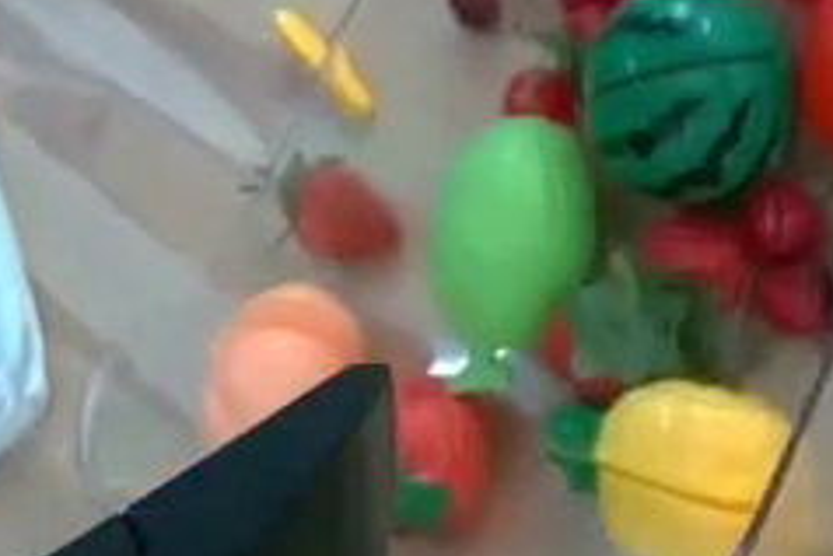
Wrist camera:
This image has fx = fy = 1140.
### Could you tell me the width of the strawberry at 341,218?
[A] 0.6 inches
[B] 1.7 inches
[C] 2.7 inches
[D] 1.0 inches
B

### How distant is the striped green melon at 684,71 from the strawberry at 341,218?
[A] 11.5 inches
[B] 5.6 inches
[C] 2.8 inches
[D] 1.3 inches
B

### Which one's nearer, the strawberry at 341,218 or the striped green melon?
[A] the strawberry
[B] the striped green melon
B

